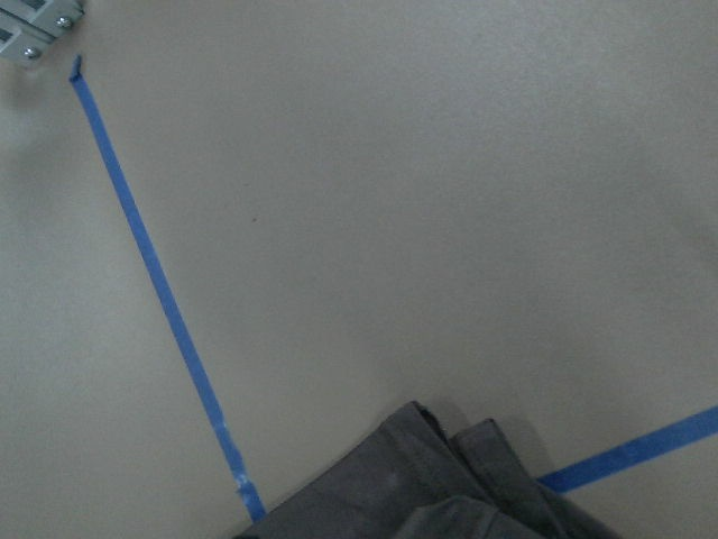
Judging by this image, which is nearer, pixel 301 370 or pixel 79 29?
pixel 301 370

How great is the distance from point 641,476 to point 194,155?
28.4 cm

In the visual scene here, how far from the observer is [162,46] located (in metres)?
0.322

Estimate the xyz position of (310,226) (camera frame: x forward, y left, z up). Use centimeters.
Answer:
(28.1, 2.7, 2.3)

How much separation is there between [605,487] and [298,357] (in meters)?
0.157

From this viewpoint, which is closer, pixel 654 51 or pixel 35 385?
pixel 654 51

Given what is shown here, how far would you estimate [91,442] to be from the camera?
0.326 metres

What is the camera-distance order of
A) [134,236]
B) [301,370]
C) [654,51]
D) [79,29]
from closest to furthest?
[654,51] → [301,370] → [134,236] → [79,29]

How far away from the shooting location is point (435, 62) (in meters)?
0.262

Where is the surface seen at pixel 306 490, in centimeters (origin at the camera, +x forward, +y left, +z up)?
(27.3, 2.8, -11.7)

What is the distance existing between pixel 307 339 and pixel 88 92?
225mm

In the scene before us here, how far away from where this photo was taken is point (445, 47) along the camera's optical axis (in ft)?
0.855

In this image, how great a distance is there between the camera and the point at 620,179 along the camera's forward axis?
231 millimetres

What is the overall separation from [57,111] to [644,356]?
37.9cm

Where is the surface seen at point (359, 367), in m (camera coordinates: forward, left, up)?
(0.267, 0.000, -0.051)

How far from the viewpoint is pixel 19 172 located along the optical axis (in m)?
0.361

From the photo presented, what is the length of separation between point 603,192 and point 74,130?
32.4 cm

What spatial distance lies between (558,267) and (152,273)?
0.232 meters

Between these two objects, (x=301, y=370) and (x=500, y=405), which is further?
(x=301, y=370)

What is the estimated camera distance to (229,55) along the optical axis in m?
0.305

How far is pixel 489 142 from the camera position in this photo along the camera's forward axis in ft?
0.823

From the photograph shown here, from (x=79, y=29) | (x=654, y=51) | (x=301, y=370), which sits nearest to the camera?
(x=654, y=51)

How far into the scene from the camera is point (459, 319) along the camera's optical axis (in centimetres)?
25.1
